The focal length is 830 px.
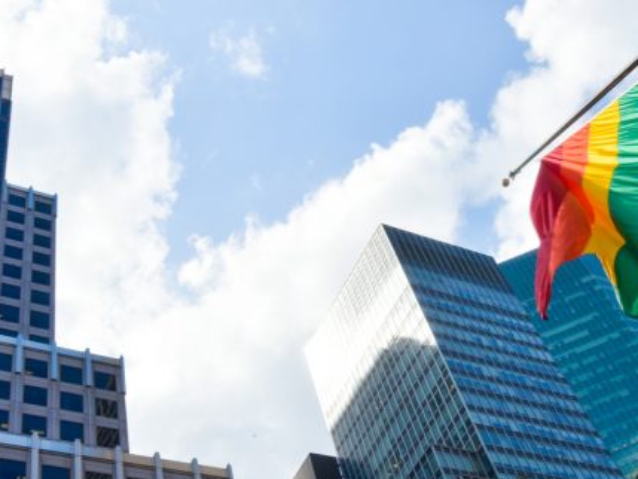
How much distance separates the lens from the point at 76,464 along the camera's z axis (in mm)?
73017

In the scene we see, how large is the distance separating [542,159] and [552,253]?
8.43ft

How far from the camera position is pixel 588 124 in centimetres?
2177

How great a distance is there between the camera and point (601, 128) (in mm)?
21278

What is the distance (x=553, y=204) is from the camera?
73.0ft

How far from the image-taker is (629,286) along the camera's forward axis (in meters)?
20.8

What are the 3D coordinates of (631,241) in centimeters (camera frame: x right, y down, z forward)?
(774, 6, 2069)

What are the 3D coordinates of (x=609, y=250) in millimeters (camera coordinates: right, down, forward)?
(7402, 291, 21303)

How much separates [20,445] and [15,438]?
3.35 ft

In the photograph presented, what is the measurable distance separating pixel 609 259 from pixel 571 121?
5.55 m

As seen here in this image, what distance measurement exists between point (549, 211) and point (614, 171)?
228 cm

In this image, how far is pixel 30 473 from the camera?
69.9 m

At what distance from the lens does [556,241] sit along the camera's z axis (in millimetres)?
22151

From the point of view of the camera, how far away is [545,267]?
22.3 metres

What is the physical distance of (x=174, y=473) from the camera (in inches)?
3087

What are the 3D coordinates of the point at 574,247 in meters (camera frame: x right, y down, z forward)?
(6.72, 0.22, 21.93)

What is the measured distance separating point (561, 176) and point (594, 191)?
110cm
